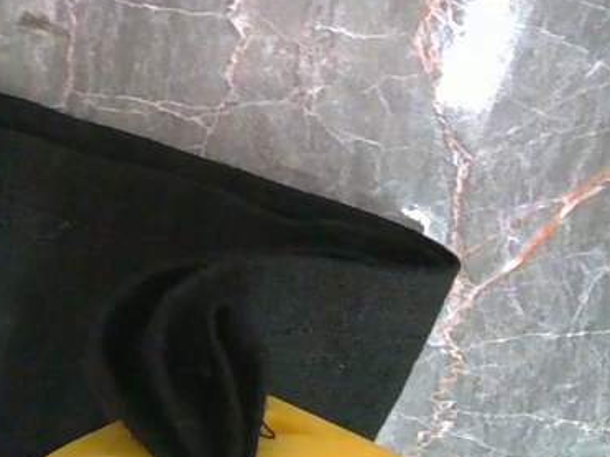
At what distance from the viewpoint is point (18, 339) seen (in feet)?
0.44

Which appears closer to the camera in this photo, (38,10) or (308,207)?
(38,10)

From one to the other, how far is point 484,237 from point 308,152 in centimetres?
4.7

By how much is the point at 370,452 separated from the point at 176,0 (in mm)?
88

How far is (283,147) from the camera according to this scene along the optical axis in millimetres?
135

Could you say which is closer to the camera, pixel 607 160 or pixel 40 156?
pixel 40 156

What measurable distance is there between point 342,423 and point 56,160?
0.295 feet

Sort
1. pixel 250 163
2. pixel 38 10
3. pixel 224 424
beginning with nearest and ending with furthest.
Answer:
pixel 224 424
pixel 38 10
pixel 250 163

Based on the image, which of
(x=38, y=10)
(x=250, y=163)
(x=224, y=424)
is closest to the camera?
(x=224, y=424)

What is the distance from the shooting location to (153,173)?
0.13m

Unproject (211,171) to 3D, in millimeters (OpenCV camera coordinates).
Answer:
(-20, -12, 132)

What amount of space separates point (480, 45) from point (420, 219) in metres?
0.04

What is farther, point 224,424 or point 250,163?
point 250,163

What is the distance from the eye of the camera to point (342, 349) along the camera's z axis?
0.15m

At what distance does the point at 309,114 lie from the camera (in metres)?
0.13

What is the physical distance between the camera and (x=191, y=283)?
0.13 metres

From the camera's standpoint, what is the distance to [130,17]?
0.12 metres

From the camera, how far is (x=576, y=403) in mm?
178

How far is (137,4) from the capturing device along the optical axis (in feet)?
0.39

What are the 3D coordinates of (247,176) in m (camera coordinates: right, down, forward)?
(-0.012, -0.011, 0.134)

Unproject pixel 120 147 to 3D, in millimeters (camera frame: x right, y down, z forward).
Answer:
(-37, -16, 126)

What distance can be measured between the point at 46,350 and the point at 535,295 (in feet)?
0.37

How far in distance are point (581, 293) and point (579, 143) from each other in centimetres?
3.8
